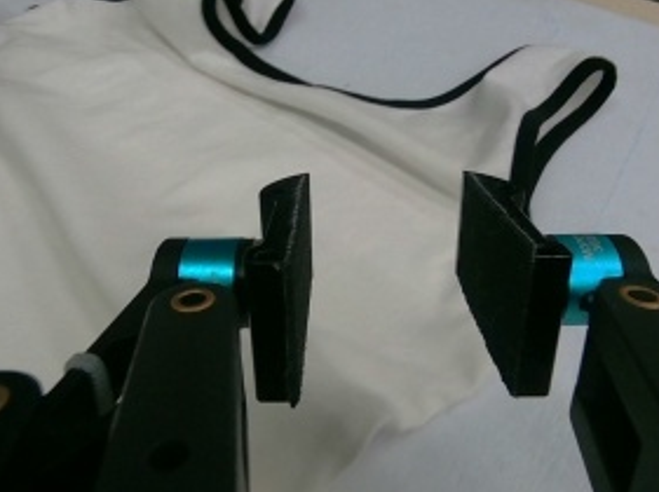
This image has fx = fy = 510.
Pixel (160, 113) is 0.0 in above the tabletop.
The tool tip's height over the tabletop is 3.1 in.
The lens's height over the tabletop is 6.5 in.
